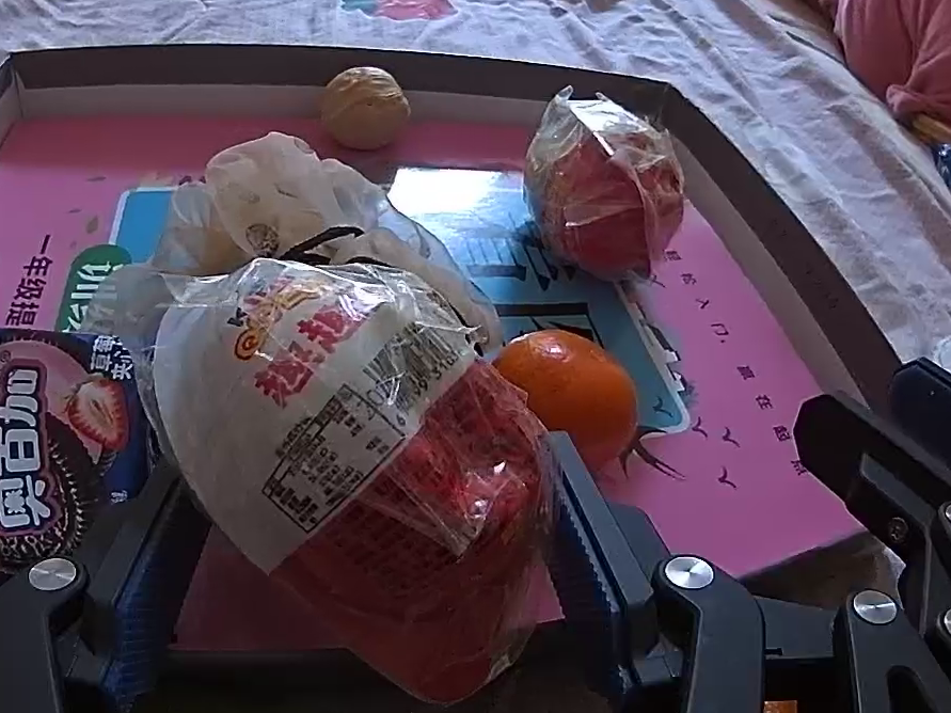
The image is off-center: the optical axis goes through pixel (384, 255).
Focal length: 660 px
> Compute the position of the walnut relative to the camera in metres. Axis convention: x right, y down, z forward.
(-0.004, -0.063, 0.243)
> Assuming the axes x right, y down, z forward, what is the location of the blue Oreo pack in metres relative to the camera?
(-0.069, 0.035, 0.108)
